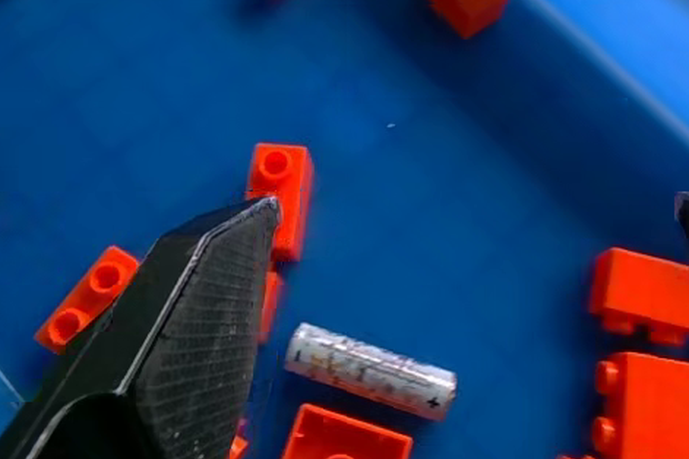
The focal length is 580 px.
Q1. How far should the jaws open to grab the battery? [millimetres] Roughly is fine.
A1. 13 millimetres

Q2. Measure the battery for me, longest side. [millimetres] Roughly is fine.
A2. 44 millimetres

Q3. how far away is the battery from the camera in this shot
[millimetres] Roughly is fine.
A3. 147 millimetres

